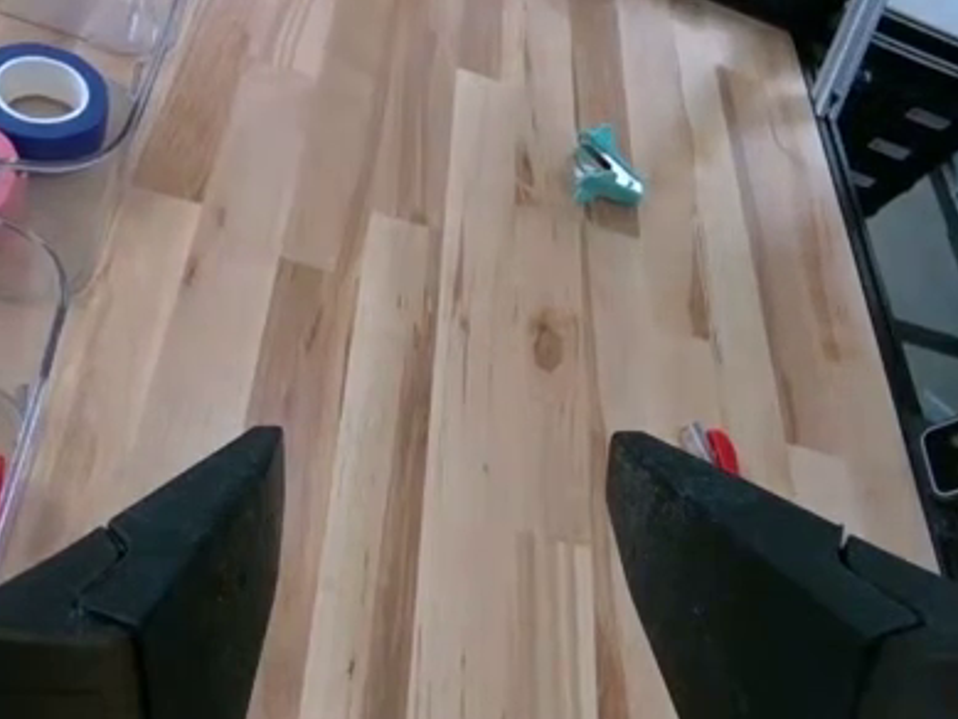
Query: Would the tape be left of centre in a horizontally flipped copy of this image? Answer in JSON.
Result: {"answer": "no"}
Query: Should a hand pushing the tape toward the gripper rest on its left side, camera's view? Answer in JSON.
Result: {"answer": "yes"}
